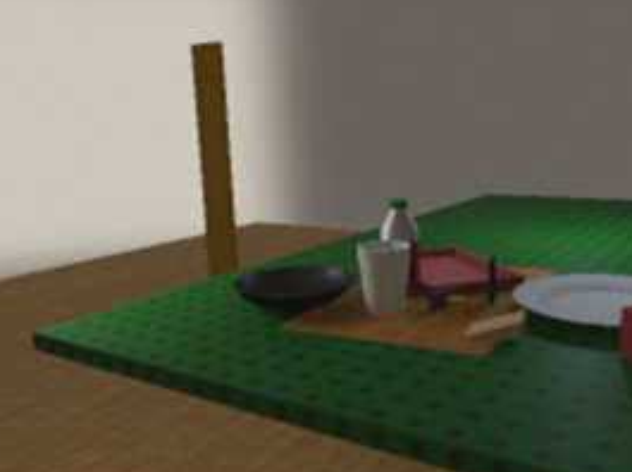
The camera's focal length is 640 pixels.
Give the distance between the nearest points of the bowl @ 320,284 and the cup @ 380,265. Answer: 2 cm
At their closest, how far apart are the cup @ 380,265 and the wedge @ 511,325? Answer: 11 cm
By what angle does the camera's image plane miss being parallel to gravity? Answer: 10°
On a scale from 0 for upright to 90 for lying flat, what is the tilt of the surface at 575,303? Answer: 87°
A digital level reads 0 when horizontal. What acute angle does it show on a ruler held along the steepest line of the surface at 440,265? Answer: 2°
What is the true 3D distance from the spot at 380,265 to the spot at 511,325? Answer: 20 cm
